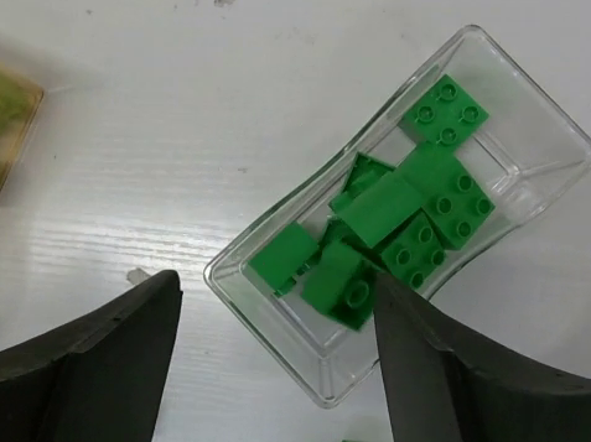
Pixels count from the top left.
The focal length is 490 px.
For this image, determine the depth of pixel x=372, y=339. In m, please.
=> 0.266 m
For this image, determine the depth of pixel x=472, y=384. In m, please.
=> 0.068 m
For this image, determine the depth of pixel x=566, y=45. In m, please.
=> 0.268 m
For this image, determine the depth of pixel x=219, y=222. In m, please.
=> 0.272 m
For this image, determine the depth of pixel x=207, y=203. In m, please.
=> 0.273 m
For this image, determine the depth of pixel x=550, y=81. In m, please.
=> 0.268 m
